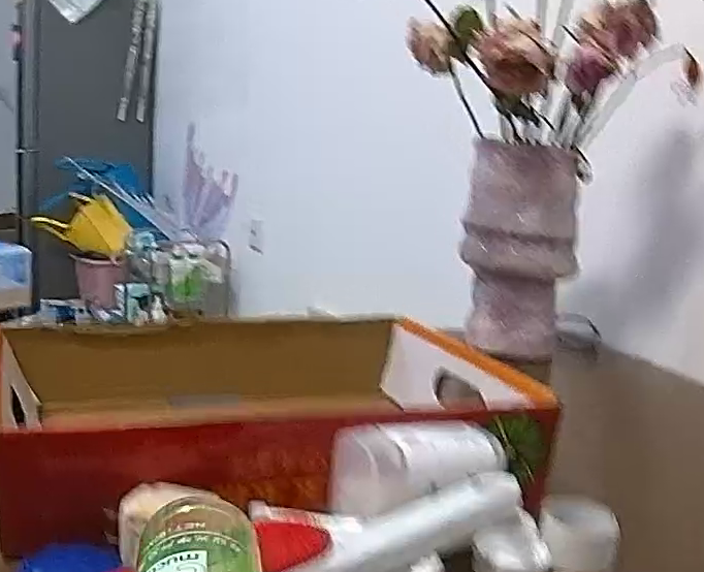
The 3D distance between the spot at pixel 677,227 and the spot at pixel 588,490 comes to 0.507 m.
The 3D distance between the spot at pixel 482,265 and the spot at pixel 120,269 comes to 1.928 m.
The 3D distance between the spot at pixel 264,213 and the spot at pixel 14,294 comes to 1.498 m.
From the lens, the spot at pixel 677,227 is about 0.884 m away.
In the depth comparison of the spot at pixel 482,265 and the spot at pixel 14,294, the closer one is the spot at pixel 14,294.
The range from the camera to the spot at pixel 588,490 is 0.490 m.
